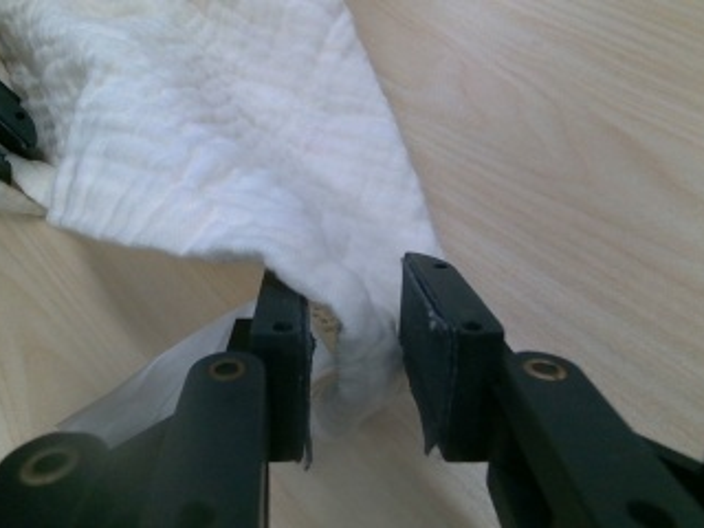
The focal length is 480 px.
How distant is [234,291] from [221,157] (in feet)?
0.14

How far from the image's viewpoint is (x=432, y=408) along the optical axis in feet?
0.27

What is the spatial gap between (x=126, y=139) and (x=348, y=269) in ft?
0.31

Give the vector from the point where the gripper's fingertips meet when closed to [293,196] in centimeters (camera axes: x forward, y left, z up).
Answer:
(2.4, 1.7, 2.6)

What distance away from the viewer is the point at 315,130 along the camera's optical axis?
171 millimetres

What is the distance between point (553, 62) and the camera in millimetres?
181

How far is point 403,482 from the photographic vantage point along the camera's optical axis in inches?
4.66

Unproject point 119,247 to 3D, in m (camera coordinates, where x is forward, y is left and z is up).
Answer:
(0.160, 0.080, 0.006)

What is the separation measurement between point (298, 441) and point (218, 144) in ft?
0.36

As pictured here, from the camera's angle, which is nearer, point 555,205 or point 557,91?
point 555,205

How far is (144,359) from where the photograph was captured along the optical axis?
0.457 feet

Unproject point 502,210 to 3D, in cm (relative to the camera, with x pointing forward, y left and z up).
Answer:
(15.3, -4.7, 1.7)

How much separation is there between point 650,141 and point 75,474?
0.586 ft

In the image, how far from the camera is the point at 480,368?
0.07 metres

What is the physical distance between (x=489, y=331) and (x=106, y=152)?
5.42 inches

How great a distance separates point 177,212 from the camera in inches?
5.13

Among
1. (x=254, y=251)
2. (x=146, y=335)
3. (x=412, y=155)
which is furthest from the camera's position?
(x=412, y=155)

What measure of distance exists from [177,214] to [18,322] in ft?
0.24

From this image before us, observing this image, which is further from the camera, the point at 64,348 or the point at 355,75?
the point at 355,75

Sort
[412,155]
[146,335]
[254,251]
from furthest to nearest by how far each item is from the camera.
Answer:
[412,155]
[146,335]
[254,251]

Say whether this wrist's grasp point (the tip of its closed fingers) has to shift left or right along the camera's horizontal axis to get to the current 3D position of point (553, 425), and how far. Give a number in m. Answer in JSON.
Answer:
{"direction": "right", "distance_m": 0.024}

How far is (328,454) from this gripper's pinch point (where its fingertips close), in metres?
0.04

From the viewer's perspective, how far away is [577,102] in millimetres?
171

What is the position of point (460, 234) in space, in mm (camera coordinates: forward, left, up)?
(151, -33, 9)

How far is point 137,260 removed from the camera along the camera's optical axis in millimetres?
156

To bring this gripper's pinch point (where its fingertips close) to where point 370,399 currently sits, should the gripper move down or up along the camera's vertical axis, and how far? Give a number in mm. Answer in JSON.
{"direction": "down", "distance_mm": 23}

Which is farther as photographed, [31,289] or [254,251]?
[31,289]
